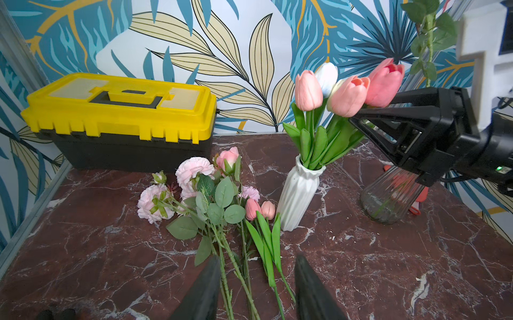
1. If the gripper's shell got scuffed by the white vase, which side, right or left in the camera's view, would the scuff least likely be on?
left
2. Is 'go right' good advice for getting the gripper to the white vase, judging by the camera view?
yes
